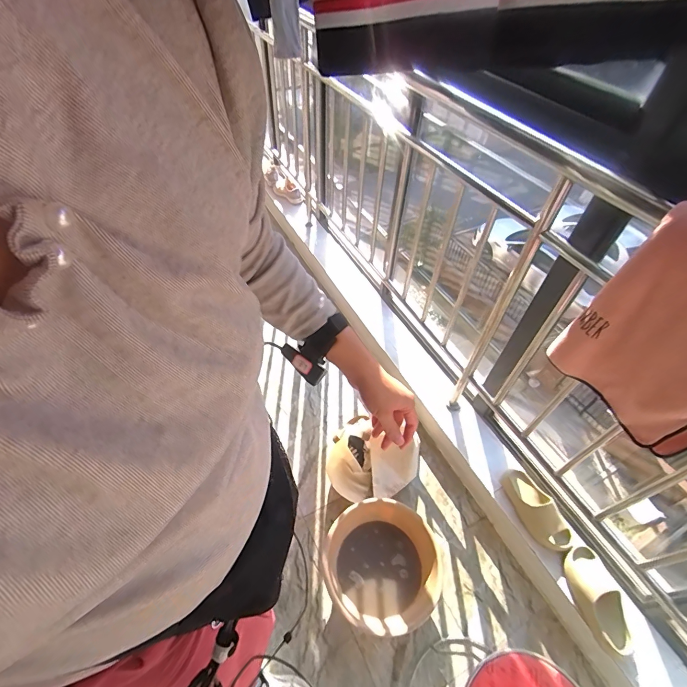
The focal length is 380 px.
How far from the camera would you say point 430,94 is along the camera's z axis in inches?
42.31

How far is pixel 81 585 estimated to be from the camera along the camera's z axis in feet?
0.61

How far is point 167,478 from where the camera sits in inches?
8.60

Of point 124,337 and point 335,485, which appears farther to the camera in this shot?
point 335,485

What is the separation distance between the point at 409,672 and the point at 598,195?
4.329ft

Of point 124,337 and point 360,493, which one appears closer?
point 124,337

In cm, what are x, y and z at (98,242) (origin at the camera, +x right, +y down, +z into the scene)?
(-11.9, -4.9, 18.3)

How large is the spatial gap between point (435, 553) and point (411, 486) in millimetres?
288

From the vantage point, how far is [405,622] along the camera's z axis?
1.08m

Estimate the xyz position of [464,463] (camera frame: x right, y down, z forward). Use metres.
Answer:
(0.452, 0.447, 1.403)

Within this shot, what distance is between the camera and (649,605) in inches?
40.47

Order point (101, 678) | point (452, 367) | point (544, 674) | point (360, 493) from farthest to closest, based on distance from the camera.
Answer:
point (452, 367), point (360, 493), point (544, 674), point (101, 678)

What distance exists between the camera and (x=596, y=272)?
2.621 feet

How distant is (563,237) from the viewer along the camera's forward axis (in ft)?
2.84

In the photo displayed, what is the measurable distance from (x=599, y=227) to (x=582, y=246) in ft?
0.21

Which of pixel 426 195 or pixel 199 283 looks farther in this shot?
pixel 426 195

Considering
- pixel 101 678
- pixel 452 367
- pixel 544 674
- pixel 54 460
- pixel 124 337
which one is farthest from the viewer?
pixel 452 367

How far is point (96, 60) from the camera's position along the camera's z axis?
0.547 feet

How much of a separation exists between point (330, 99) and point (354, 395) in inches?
53.44

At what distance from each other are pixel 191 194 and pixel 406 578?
1.32 m

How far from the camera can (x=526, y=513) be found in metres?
1.24

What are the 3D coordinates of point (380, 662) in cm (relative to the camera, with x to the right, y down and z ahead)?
(10.7, 92.7, 109.6)

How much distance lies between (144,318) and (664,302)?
2.639 feet
